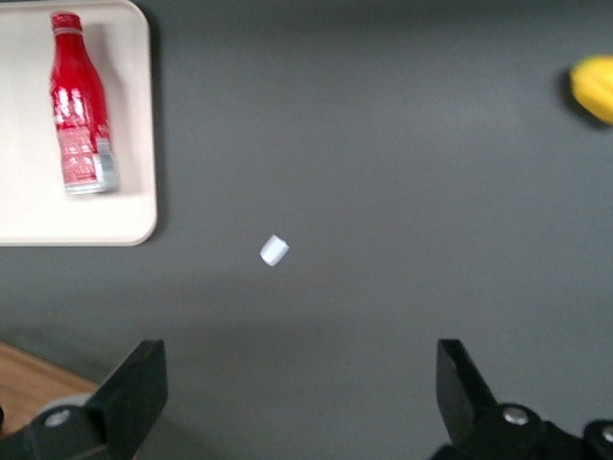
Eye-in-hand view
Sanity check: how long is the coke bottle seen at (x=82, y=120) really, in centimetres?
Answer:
19.1
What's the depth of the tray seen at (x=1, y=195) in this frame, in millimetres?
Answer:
531
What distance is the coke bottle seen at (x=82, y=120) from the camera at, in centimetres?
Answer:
48.3
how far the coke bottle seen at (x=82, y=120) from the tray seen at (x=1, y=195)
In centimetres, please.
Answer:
15.2
